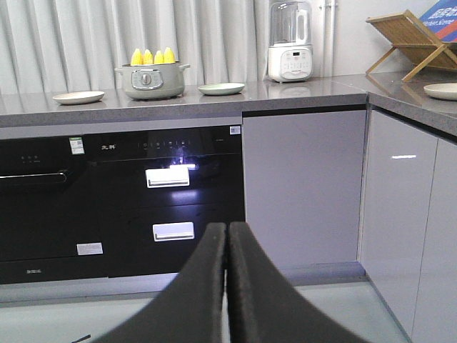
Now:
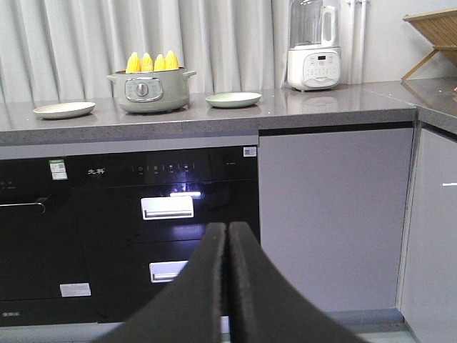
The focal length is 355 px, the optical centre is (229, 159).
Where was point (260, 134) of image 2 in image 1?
[243, 115]
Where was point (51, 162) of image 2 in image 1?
[71, 139]
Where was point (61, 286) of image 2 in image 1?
[78, 245]
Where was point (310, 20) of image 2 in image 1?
[286, 21]
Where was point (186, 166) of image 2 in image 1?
[182, 142]
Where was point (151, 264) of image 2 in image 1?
[153, 226]
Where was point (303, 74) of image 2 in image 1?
[280, 68]
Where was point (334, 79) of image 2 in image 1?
[307, 72]
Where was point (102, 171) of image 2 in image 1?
[113, 146]
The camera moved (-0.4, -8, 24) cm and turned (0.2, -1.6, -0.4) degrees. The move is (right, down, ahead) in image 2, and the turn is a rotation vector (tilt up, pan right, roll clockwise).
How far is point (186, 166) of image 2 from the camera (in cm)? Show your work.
Same point in image 1: (182, 142)
Lens distortion: small
Without the rotation = (182, 142) rotated by (-0.2, 1.6, 0.4) degrees = (192, 143)
Shift in y = 143 - 166 = -23 px
Pixels from centre = 143 - 159 = -16 px
Depth = (focal length × move down - pixels from centre × move ahead) / shift = (355 × (-8) - (-16) × 24) / (-23) = (-2840 - (-384)) / (-23) = -2456 / (-23) = 106.8 cm
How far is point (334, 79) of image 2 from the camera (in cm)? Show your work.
Same point in image 1: (307, 72)
Lens distortion: small
Without the rotation = (307, 72) rotated by (-0.2, 1.6, 0.4) degrees = (318, 73)
Shift in x = 318 - 334 = -16 px
Pixels from centre = 318 - 229 = 89 px
Depth = (focal length × move right - pixels from centre × move ahead) / shift = (355 × (-0.4) - 89 × 24) / (-16) = (-142 - 2136) / (-16) = -2278 / (-16) = 142.4 cm
